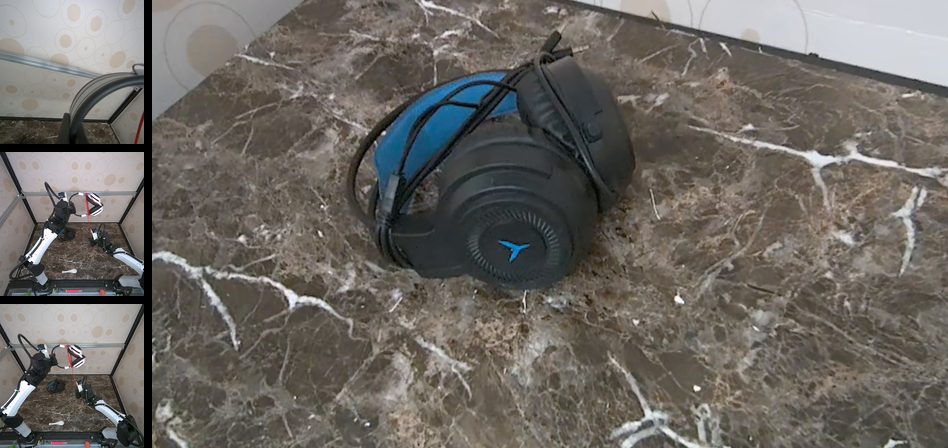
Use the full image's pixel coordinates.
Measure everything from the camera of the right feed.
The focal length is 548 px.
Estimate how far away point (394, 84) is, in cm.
53.0
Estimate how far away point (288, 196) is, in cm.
46.6
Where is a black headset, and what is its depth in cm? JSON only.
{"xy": [502, 193], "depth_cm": 30.7}
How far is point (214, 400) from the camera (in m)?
0.367
